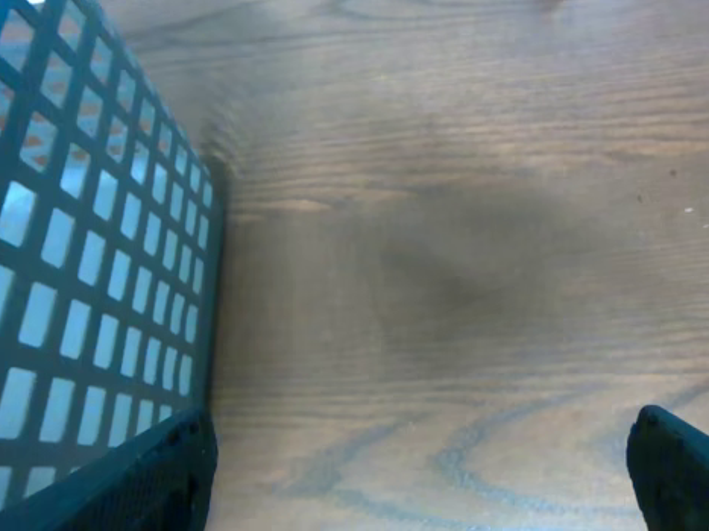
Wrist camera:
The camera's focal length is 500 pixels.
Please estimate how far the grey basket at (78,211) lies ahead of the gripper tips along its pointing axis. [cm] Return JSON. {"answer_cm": 15.2}
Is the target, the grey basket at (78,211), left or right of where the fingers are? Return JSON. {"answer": "left"}
